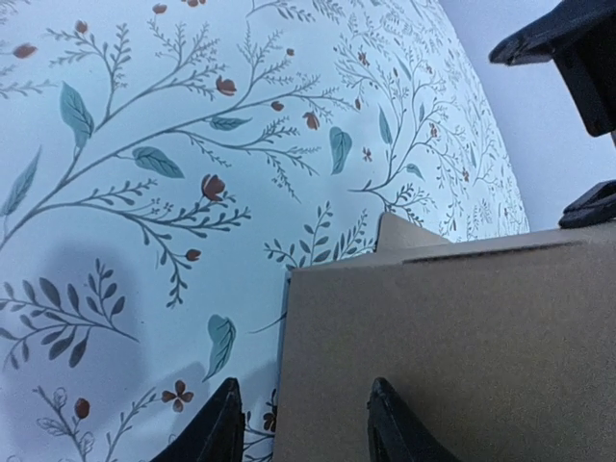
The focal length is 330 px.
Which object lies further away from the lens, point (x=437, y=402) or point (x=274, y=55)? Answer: point (x=274, y=55)
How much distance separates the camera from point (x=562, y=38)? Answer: approx. 4.0 inches
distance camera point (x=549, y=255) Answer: approx. 2.6 inches
